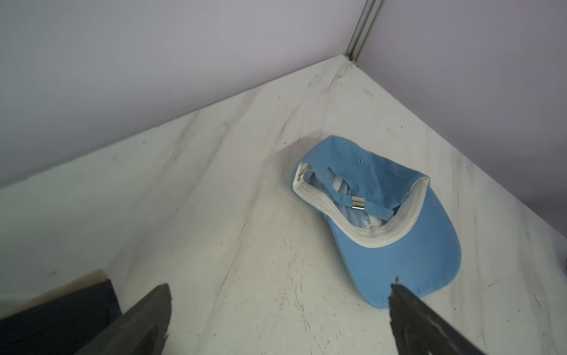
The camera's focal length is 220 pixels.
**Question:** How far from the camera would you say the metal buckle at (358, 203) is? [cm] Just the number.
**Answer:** 35.5

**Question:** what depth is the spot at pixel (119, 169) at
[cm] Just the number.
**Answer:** 31.5

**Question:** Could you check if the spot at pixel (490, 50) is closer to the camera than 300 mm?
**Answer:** no

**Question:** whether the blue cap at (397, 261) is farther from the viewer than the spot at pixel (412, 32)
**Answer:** no

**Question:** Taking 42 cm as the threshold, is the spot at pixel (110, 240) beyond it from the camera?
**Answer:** no

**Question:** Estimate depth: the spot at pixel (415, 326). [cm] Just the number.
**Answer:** 8.2

